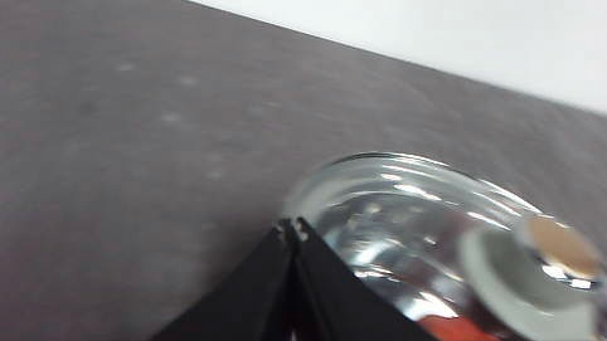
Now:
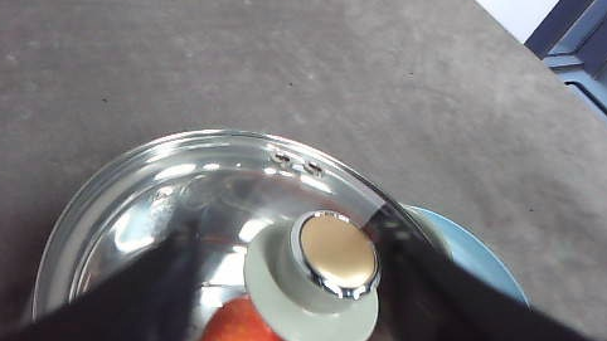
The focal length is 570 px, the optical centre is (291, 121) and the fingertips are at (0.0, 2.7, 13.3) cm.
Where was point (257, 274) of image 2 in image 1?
[479, 268]
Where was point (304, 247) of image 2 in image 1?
[530, 234]
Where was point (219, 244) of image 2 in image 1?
[410, 290]
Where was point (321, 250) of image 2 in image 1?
[545, 240]
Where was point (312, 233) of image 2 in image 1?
[537, 227]
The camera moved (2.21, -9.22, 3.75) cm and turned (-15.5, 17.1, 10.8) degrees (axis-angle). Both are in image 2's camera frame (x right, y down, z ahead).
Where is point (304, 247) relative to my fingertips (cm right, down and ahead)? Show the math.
Same point in image 1: (530, 234)
Lens distortion: small
Without the rotation = (530, 234) rotated by (15.5, -17.1, -10.8) degrees = (348, 48)
Parallax in y = 48 - 247 = -199 px
Pixels from centre = 48 - 121 = -73 px
Depth = (focal length · move down - pixels from centre · move ahead) / parallax = (570 · (-9.22) - (-73) · 3.75) / (-199) = (-5255.4 - (-273.75)) / (-199) = -4981.65 / (-199) = 25.0 cm
Right of the camera = (x - centre x) · depth / focal length = (304 - 291) · 25.0 / 570 = 0.6 cm
Down from the camera = (y - centre y) · depth / focal length = (247 - 121) · 25.0 / 570 = 5.5 cm
From the fingertips = (right, down, depth) - fingertips = (0.6, 5.5, 25.0) - (0.0, 2.7, 13.3) = (0.6, 2.8, 11.7) cm
Between the fingers? no
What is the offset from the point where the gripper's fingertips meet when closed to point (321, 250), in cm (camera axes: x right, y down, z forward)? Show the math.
Same point in image 1: (545, 240)
Lens distortion: small
Without the rotation = (545, 240) rotated by (15.5, -17.1, -10.8) degrees = (361, 51)
Parallax in y = 51 - 250 = -199 px
Pixels from centre = 51 - 121 = -70 px
Depth = (focal length · move down - pixels from centre · move ahead) / parallax = (570 · (-9.22) - (-70) · 3.75) / (-199) = (-5255.4 - (-262.5)) / (-199) = -4992.9 / (-199) = 25.1 cm
Right of the camera = (x - centre x) · depth / focal length = (321 - 291) · 25.1 / 570 = 1.3 cm
Down from the camera = (y - centre y) · depth / focal length = (250 - 121) · 25.1 / 570 = 5.7 cm
From the fingertips = (right, down, depth) - fingertips = (1.3, 5.7, 25.1) - (0.0, 2.7, 13.3) = (1.3, 3.0, 11.8) cm
Between the fingers? no
